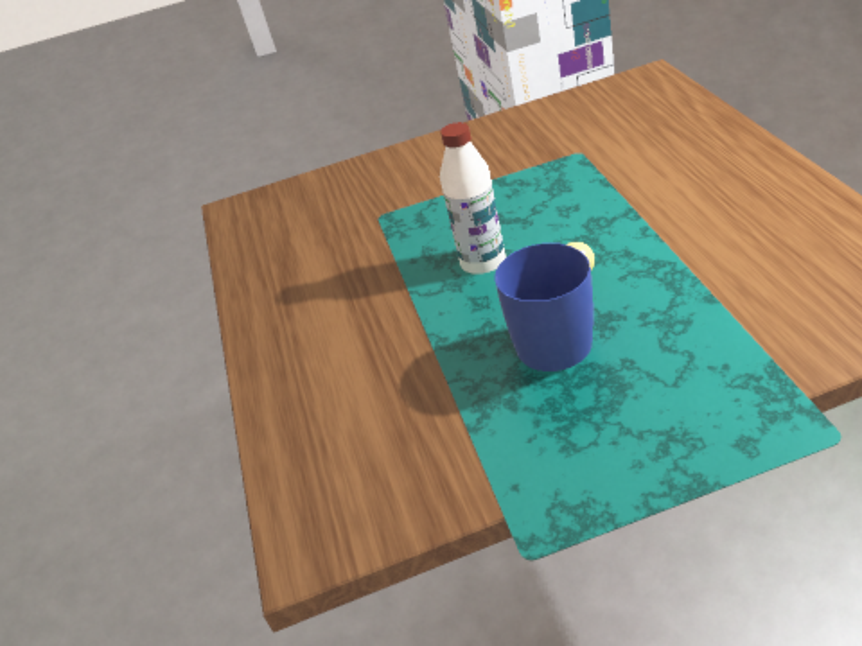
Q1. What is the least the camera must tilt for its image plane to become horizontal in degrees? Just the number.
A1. 52

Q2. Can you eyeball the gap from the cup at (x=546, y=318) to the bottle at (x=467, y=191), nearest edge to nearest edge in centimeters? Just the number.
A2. 11

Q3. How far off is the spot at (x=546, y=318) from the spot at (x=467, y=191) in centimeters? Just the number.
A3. 20

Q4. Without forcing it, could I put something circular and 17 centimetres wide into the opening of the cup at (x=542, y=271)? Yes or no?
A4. no

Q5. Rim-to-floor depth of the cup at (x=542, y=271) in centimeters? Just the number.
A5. 9

